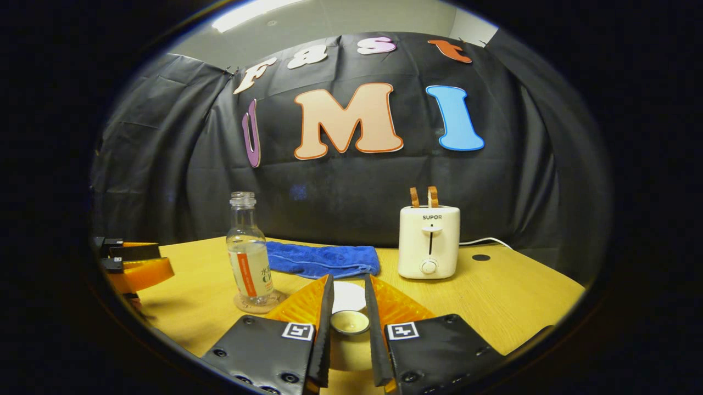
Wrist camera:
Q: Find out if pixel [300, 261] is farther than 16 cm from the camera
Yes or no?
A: Yes.
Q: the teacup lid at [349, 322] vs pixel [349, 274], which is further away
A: Pixel [349, 274].
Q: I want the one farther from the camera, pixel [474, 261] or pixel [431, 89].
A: Pixel [431, 89].
